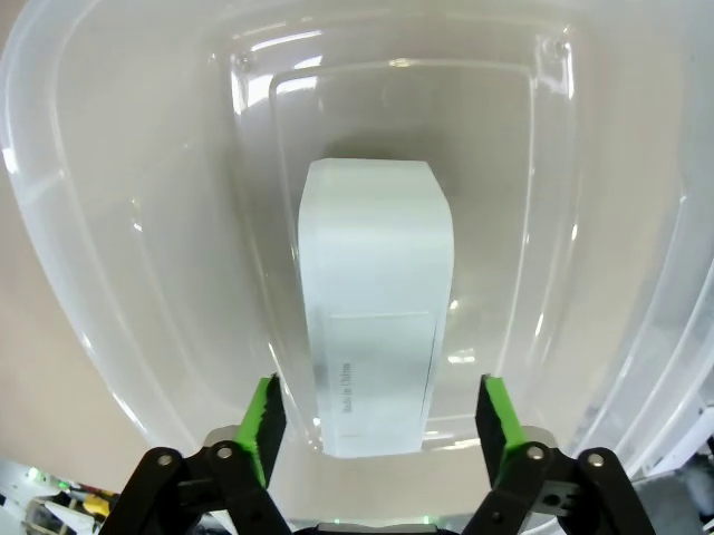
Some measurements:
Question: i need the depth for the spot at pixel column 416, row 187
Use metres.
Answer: The camera is 0.134 m from the spot at pixel column 416, row 187.

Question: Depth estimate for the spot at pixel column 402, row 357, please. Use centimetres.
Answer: 14.3 cm or so.

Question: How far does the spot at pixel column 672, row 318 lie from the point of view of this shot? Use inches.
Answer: Roughly 9.3 in from the viewpoint.

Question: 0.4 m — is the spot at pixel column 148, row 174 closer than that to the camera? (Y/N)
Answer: Y

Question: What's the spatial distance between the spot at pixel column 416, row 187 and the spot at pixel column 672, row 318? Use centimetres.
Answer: ~24.0 cm

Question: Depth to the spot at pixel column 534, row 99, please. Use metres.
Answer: The spot at pixel column 534, row 99 sits about 0.156 m away.

